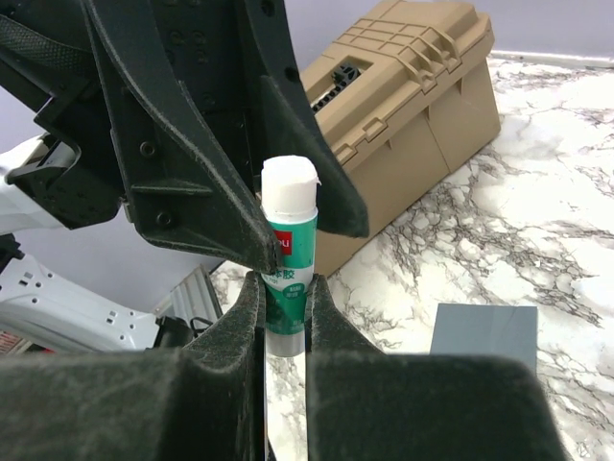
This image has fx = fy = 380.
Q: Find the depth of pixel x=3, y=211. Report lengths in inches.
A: 11.8
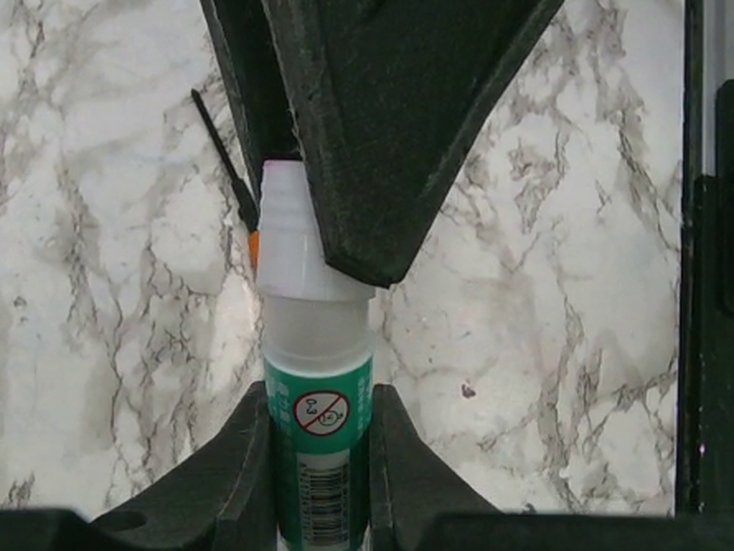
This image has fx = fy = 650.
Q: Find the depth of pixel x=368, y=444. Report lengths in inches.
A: 4.3
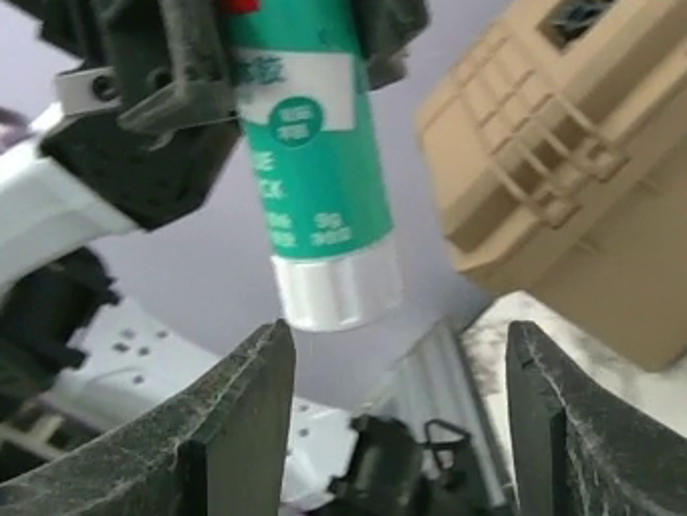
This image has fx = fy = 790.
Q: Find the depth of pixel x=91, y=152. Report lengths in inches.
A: 12.3
